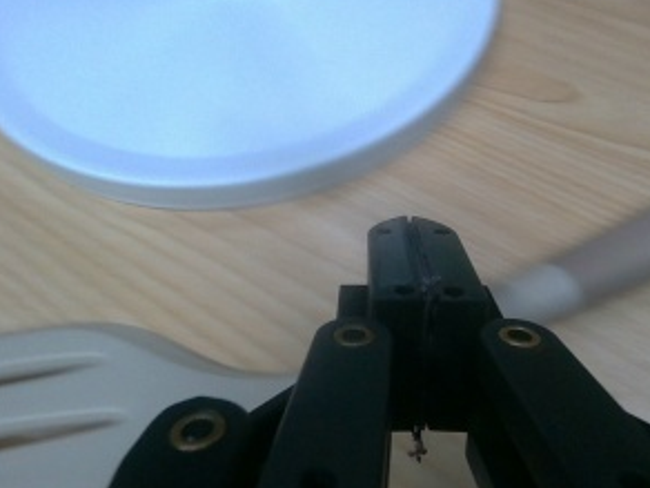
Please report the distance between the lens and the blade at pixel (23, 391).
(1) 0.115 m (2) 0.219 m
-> (1)
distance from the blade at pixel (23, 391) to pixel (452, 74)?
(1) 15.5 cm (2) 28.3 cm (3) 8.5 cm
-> (1)
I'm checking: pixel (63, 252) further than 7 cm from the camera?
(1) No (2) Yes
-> (2)
